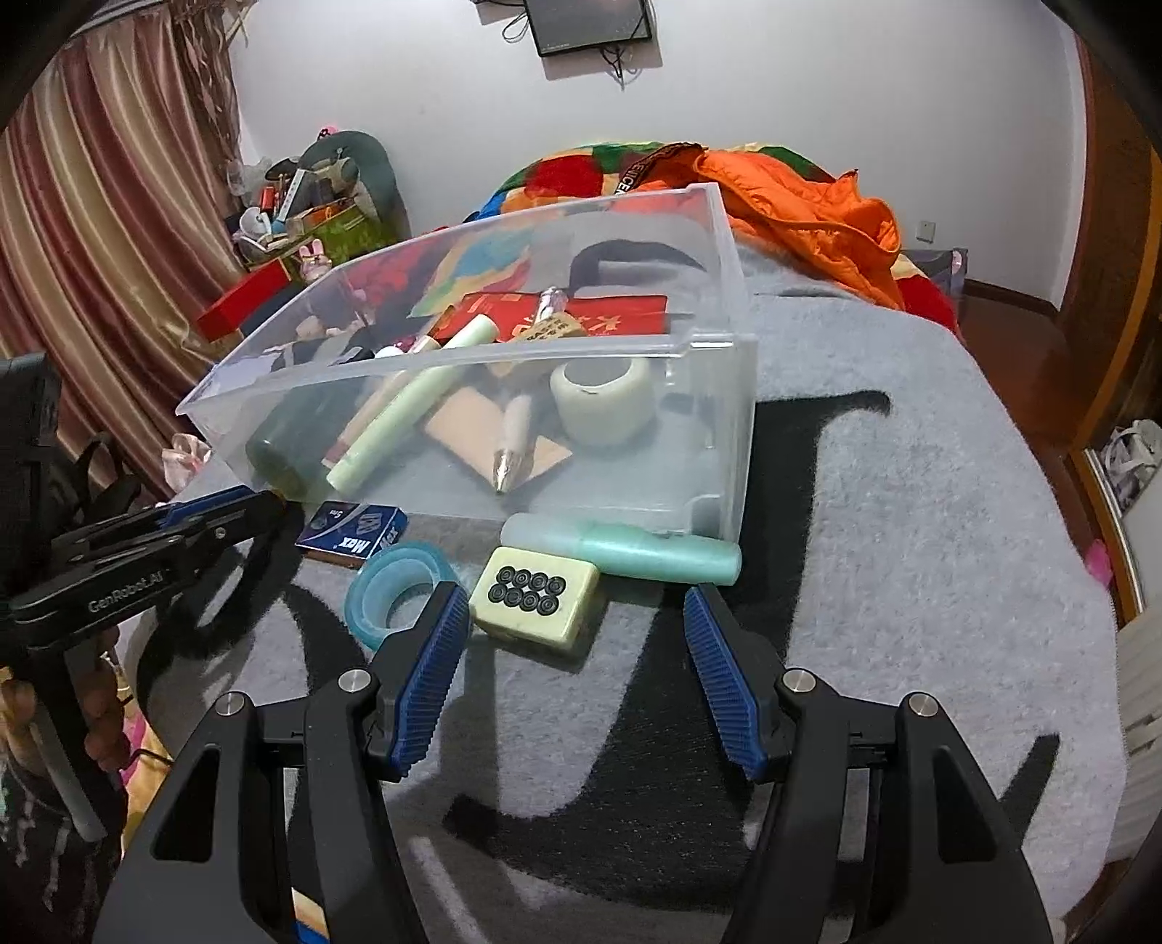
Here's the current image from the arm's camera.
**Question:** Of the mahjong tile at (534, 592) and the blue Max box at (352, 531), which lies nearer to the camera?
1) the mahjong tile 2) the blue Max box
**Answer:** 1

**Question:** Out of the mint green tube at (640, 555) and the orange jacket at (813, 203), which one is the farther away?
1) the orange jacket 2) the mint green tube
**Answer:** 1

